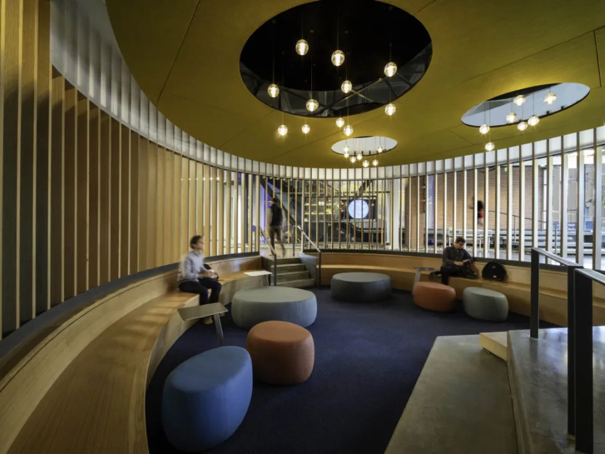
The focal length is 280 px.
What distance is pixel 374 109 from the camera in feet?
12.9

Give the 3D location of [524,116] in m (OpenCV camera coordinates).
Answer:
(3.80, -1.88, 4.56)

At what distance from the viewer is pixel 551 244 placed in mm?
5362

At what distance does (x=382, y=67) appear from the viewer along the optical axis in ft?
13.6

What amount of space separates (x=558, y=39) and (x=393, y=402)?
358cm

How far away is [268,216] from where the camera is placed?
7900 mm

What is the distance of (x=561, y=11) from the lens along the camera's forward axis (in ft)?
6.75

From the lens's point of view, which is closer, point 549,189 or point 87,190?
point 87,190

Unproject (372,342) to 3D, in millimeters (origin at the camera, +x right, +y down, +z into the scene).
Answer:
(995, 1621, 3837)

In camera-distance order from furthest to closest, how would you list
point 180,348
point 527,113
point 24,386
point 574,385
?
point 527,113 → point 180,348 → point 24,386 → point 574,385

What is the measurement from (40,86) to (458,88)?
4019 mm

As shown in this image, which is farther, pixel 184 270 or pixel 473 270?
pixel 473 270

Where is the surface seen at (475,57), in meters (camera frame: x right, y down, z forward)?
(1.72, -1.67, 2.66)

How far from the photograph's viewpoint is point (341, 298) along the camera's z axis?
5957 mm

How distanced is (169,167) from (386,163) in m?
5.37

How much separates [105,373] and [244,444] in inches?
46.5

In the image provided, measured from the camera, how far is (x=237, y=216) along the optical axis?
23.3 ft

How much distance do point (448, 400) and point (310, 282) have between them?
5.21 metres

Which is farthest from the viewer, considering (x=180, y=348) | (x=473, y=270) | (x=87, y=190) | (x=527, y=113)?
(x=473, y=270)

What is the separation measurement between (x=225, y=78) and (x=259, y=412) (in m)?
3.37

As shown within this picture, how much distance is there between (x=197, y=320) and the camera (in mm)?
4601

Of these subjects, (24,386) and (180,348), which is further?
(180,348)

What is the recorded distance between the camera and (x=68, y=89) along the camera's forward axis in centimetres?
263
